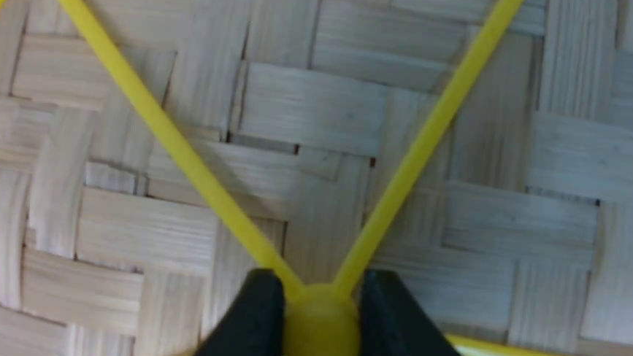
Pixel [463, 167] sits 12.2cm from the camera.
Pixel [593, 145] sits 12.3cm from the camera.
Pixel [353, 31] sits 12.3cm from the camera.
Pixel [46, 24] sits 13.3cm from the camera.
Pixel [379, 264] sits 11.8cm from the camera.
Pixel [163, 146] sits 12.5cm from the camera.
